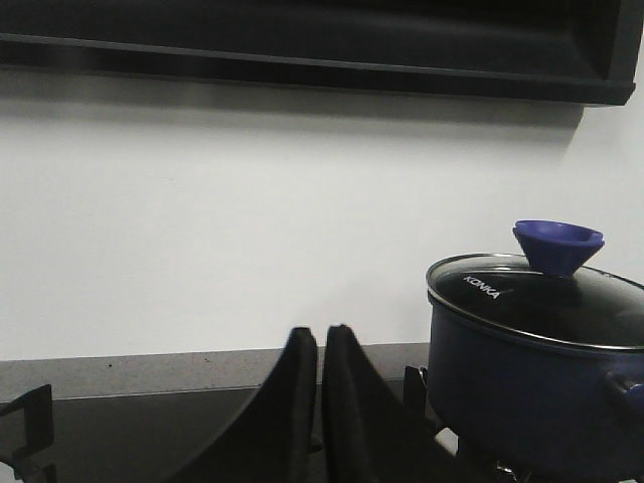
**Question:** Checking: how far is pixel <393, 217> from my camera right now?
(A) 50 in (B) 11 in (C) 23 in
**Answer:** (C) 23 in

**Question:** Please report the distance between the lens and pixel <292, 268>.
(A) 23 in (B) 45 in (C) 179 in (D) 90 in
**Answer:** (A) 23 in

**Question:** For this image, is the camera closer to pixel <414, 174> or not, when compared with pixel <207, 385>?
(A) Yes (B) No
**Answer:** (B) No

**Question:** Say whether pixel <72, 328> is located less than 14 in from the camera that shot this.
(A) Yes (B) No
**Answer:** (B) No

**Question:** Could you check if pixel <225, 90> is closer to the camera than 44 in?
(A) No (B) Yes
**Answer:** (B) Yes

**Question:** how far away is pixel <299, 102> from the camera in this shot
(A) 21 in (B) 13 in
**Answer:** (A) 21 in

